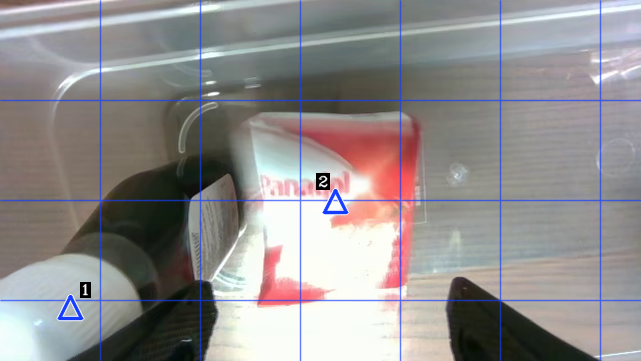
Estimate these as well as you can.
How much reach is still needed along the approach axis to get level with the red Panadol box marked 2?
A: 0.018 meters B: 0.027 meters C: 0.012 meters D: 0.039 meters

D

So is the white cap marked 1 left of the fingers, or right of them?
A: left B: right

A

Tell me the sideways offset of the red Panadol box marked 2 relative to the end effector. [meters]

right: 0.006 meters

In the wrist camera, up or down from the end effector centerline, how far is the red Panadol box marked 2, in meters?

up: 0.010 meters

